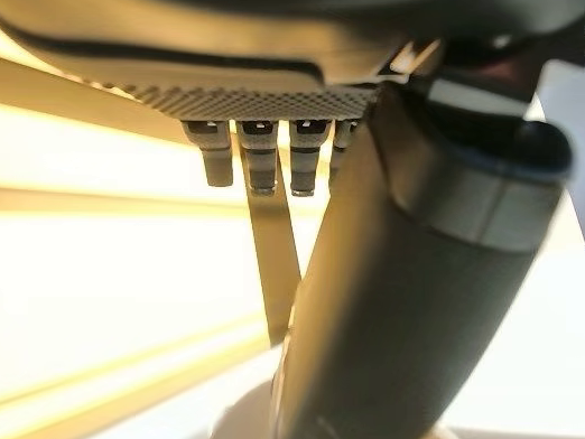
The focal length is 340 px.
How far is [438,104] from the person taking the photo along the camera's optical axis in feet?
0.171

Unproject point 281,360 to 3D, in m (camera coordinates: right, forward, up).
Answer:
(-0.003, 0.084, -0.035)

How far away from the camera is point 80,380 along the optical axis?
447 millimetres

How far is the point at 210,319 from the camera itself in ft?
2.082

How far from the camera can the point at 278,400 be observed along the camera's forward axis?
0.269ft

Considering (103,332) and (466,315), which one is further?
(103,332)

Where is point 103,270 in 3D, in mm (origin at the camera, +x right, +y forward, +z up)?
(-275, 501, -75)

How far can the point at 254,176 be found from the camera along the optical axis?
15.6 cm

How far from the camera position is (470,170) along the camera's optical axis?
48 mm

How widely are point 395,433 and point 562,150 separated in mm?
60

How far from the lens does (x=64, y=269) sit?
18.23 inches

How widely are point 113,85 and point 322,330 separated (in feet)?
0.197

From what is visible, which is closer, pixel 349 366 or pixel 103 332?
pixel 349 366

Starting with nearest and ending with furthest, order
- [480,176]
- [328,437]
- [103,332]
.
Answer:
[480,176] < [328,437] < [103,332]

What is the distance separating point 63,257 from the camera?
18.28 inches

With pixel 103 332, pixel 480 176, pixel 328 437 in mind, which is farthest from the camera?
pixel 103 332

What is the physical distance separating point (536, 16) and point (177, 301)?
0.610 m

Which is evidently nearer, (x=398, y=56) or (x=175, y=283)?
(x=398, y=56)

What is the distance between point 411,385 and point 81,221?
53.4 centimetres

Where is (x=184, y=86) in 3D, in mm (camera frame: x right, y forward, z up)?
(-21, 66, 25)

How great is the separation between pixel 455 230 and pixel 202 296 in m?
0.626

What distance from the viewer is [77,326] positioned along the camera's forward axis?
0.462 metres

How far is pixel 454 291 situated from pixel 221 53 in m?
0.053
